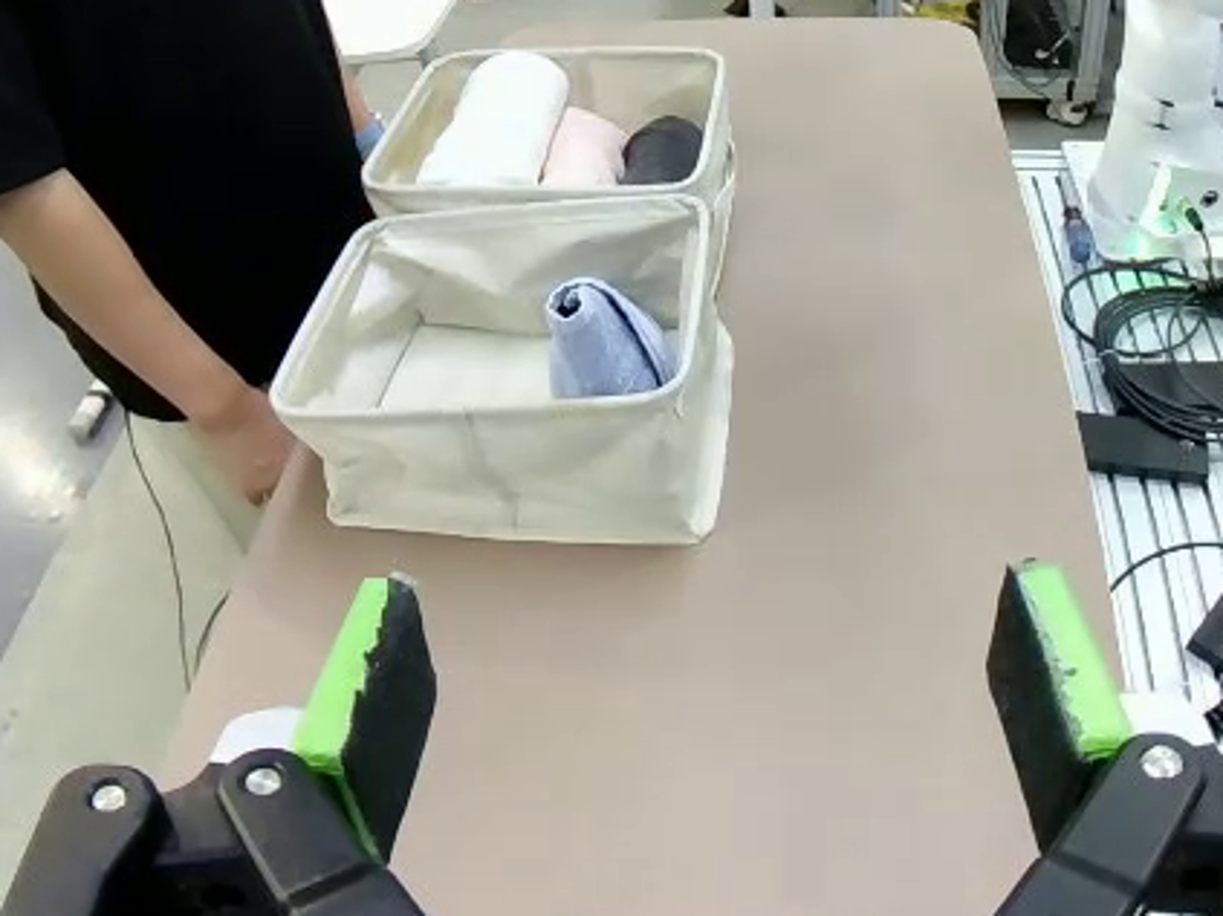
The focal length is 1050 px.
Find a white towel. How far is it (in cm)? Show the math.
Pixel: (492, 145)
Endpoints: (454, 110), (549, 144)
Size in the image = √((549 - 454)² + (144 - 110)²) = 101 px
Real size ≈ 8.7 cm
Distance from the camera = focal length · real size / size in the image = 1050 · 8.7 / 101 = 90.4 cm
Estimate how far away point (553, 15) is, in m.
3.55
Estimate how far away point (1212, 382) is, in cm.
93.0
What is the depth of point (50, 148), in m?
0.62
